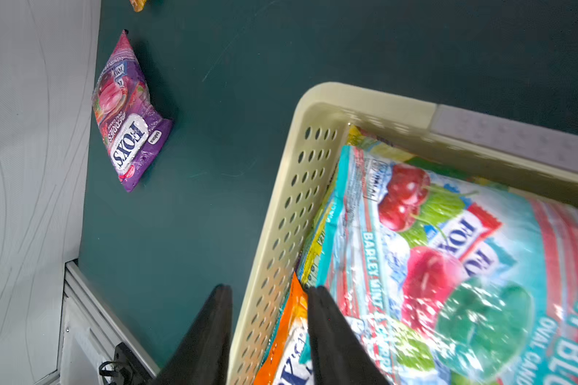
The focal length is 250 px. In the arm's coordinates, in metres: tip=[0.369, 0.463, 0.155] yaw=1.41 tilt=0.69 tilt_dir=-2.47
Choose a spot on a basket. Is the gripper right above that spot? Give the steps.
Basket: pixel (335, 106)
Spot straight below the gripper: (324, 244)
Error right in the image ≈ 0.011 m
Error up in the image ≈ 0.078 m
Image right, in the arm's axes = (cos(yaw), sin(yaw)) = (cos(1.41), sin(1.41)) = (0.160, 0.987)
Image up, in the arm's axes = (-sin(yaw), cos(yaw)) = (-0.987, 0.160)
Move = error right * image right + error up * image up = 0.011 * (0.160, 0.987) + 0.078 * (-0.987, 0.160) = (-0.075, 0.023) m
Goal = tip + move = (0.369, 0.463) + (-0.075, 0.023) = (0.294, 0.486) m
Distance to move = sqrt((-0.075)^2 + 0.023^2) = 0.078 m
Lined up (within 0.02 m)? 0.078 >= 0.02, so no
